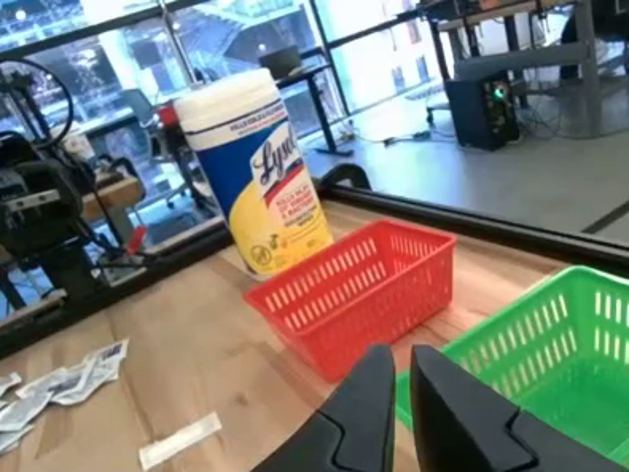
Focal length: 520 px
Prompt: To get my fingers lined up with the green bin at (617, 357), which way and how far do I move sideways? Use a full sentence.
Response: The off-center distance of the green bin at (617, 357) from the gripper centerline is 13.9 cm right.

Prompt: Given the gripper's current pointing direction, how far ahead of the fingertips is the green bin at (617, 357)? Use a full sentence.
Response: Counting only the direction the gripper points, the green bin at (617, 357) is ahead of the jaw tips by 17.5 cm.

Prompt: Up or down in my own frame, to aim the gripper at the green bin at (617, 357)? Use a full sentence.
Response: In the end effector's frame, the vertical direction toward the green bin at (617, 357) is down.

